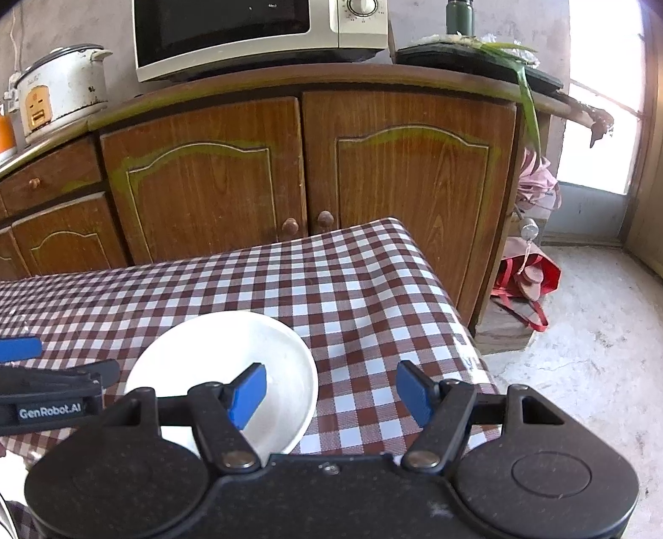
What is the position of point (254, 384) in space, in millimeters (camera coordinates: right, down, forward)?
(-29, 43, 109)

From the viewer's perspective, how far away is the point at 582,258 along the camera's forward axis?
3.946 feet

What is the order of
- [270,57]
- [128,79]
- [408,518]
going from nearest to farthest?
[408,518]
[270,57]
[128,79]

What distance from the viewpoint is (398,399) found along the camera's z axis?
22.9 centimetres

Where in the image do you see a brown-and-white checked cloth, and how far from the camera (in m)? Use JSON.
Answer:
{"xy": [354, 275], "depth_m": 0.375}

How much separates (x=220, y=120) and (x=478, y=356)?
1.552 feet

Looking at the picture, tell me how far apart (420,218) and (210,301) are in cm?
38.3

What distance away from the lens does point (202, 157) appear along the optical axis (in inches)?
18.16

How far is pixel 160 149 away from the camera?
1.458 feet

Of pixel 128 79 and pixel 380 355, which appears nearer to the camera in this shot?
pixel 380 355

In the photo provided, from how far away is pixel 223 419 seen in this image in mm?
68

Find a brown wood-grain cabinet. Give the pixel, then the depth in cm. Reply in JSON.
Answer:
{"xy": [409, 186], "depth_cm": 51.0}

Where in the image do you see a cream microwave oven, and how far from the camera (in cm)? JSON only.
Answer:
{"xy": [262, 32], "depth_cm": 41.2}

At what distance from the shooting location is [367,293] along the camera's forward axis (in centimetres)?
34.4

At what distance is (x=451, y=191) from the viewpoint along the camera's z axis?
0.516 meters

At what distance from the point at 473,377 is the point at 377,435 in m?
0.097

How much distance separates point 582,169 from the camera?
1152 millimetres

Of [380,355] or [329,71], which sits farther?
[329,71]

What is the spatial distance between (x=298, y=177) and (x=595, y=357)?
1039mm

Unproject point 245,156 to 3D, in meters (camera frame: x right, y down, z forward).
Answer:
(-0.136, -0.182, 0.467)
